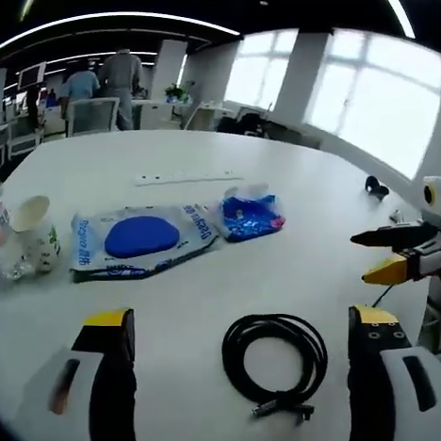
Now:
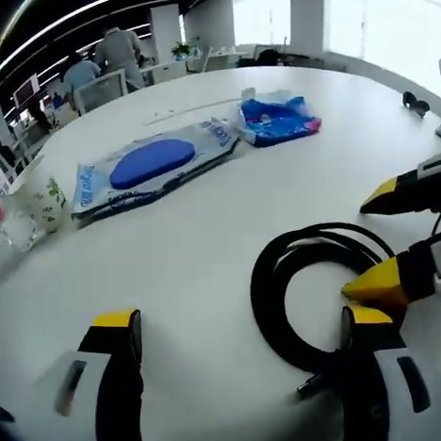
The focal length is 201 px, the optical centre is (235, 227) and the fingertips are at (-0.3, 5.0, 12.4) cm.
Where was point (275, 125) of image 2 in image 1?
[247, 223]
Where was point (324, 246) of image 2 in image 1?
[277, 328]
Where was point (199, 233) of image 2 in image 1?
[183, 313]
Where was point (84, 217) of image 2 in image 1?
[81, 274]
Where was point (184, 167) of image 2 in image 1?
[171, 252]
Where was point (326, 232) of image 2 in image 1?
[279, 320]
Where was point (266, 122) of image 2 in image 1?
[240, 218]
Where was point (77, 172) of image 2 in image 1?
[72, 223]
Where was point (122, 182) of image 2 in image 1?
[116, 250]
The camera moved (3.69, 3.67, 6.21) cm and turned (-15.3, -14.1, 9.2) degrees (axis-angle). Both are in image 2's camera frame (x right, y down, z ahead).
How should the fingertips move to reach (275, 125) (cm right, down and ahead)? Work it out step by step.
In image 1: (247, 223)
Lens distortion: too large to triangulate
Depth ≈ 25.7 cm
Right of the camera ≈ 5.8 cm
Down from the camera ≈ -14.6 cm
From the fingertips = (right, down, depth) - fingertips = (5.8, -14.6, 25.7) - (-0.3, 5.0, 12.4) = (6.1, -19.6, 13.3) cm
If I closed now, would that point be between the fingertips? no
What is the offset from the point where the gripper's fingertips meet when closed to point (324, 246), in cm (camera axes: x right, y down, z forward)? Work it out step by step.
In image 1: (277, 328)
Lens distortion: too large to triangulate
Depth ≈ 14.5 cm
Right of the camera ≈ 7.0 cm
Down from the camera ≈ 1.5 cm
From the fingertips = (right, down, depth) - fingertips = (7.0, 1.5, 14.5) - (-0.3, 5.0, 12.4) = (7.3, -3.5, 2.1) cm
If I closed now, would that point be between the fingertips? no
